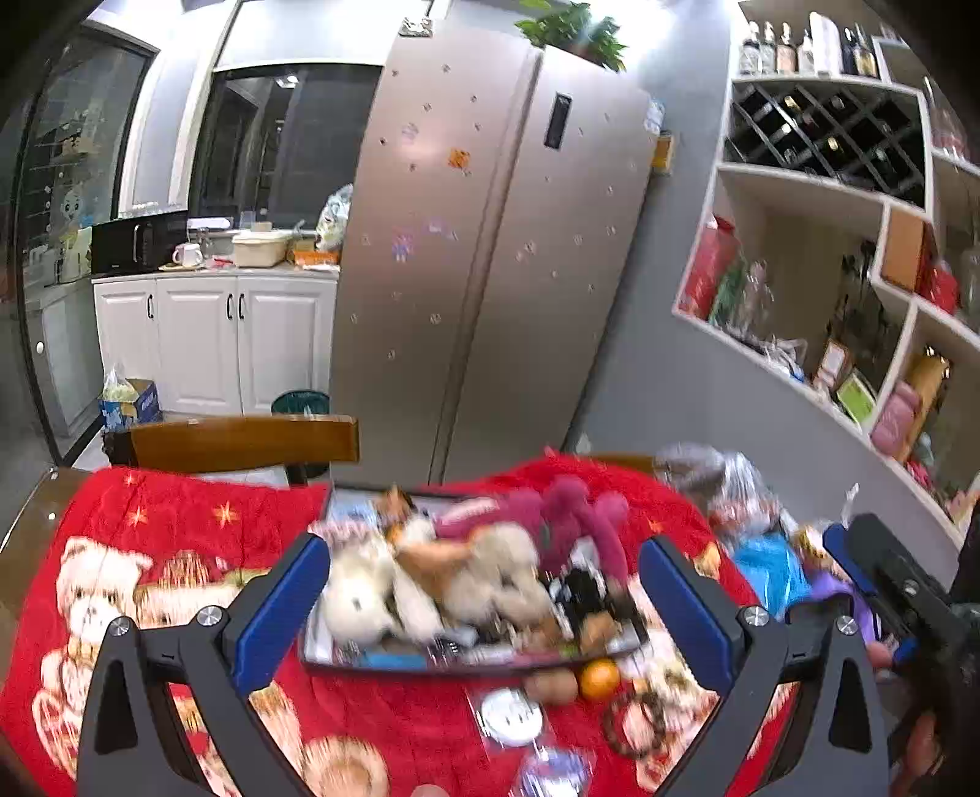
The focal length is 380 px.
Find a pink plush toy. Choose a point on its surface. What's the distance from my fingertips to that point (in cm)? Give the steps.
Where the fingertips would meet: at (481, 521), depth ≈ 13.1 cm
Pink plush toy: at (559, 515), depth ≈ 34.8 cm
Ahead = object depth − fingertip depth = 34.8 − 13.1 = 21.7 cm
Right of the fingertips ≈ 7.4 cm
Down from the fingertips ≈ 5.4 cm
Distance = √(ahead² + right² + down²) = √(21.7² + 7.4² + 5.4²) = 23.6 cm
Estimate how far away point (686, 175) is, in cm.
87.6
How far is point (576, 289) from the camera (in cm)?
114.9
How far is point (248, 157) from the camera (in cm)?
126.7
